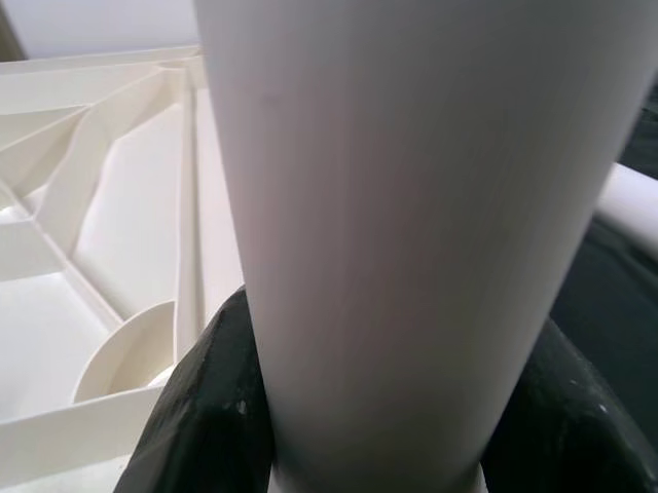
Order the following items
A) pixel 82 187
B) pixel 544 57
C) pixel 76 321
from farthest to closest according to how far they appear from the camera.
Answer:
pixel 82 187, pixel 76 321, pixel 544 57

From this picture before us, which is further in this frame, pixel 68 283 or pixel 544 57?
pixel 68 283

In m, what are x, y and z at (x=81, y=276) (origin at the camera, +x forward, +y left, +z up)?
(0.183, 0.110, -0.016)

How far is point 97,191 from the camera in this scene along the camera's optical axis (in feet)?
0.814

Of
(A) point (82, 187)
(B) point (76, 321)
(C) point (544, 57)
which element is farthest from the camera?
(A) point (82, 187)

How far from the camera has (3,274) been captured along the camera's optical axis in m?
0.186

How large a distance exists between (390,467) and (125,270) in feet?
0.542

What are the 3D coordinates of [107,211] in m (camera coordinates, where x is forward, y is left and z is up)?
(0.232, 0.125, 0.016)

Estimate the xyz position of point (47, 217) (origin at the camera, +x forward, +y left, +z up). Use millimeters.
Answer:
(219, 150, 12)

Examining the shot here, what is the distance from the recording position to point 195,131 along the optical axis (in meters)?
0.315

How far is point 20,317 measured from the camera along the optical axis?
0.168m

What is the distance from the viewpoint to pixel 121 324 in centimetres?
16.1

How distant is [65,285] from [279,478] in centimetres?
16.0

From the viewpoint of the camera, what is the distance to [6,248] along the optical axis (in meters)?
0.194

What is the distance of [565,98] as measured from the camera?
4.5cm

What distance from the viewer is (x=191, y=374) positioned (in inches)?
2.37

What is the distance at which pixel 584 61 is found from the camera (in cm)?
4.3

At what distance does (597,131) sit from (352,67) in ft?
0.096

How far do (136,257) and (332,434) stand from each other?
0.168 m

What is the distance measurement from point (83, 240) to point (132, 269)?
4.0 centimetres

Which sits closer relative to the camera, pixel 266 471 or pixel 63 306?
pixel 266 471

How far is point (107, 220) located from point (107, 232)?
1.4cm
